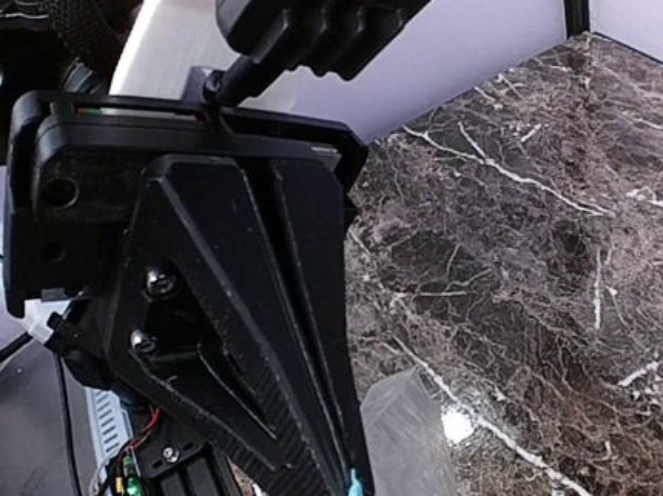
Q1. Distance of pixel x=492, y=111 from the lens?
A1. Roughly 62.4 centimeters.

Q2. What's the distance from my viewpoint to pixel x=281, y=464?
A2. Roughly 10.1 centimeters from the viewpoint.

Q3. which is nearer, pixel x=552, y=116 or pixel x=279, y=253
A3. The nearer one is pixel x=279, y=253.

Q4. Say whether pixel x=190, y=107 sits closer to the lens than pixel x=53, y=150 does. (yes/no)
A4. No

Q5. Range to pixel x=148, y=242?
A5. Looks like 10.8 centimeters.

